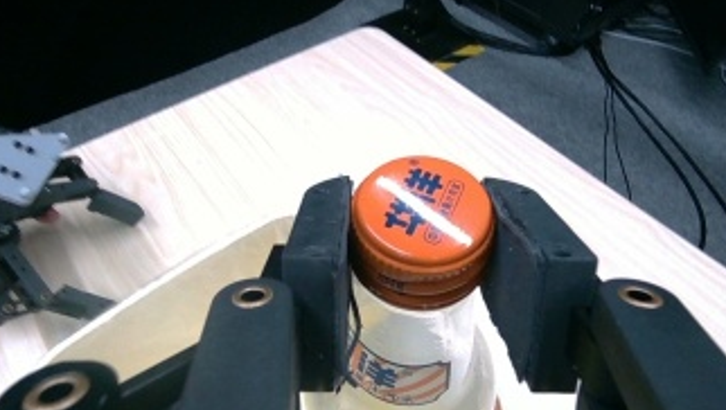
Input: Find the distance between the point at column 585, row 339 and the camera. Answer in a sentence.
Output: The camera is separated from the point at column 585, row 339 by 2.9 inches.
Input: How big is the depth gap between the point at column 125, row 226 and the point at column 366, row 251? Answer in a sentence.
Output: The distance from the camera to the point at column 125, row 226 minus the distance to the point at column 366, row 251 comes out to 13.4 inches.
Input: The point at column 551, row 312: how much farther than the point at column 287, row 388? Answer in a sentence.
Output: From the camera, the point at column 551, row 312 is more distant than the point at column 287, row 388 by 0.8 inches.
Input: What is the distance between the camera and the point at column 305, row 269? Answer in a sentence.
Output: Seen from the camera, the point at column 305, row 269 lies at a depth of 2.9 inches.
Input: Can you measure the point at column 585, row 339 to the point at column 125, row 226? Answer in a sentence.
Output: The point at column 585, row 339 and the point at column 125, row 226 are 16.7 inches apart.
